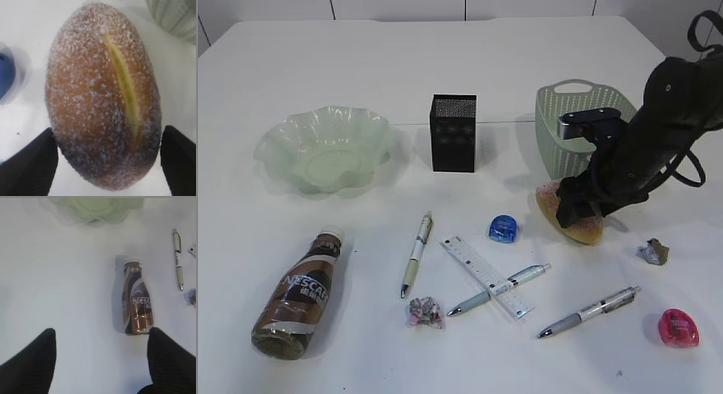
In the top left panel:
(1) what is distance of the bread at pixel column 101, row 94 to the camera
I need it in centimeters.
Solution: Approx. 9.3 centimeters.
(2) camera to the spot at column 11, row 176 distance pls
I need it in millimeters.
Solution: Approx. 74 millimeters.
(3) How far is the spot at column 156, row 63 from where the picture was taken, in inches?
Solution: Approx. 5.8 inches.
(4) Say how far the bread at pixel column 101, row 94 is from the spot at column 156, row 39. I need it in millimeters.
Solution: Approx. 78 millimeters.
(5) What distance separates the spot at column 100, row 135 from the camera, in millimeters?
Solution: Approx. 95 millimeters.
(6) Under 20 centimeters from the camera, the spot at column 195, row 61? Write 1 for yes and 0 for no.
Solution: 1
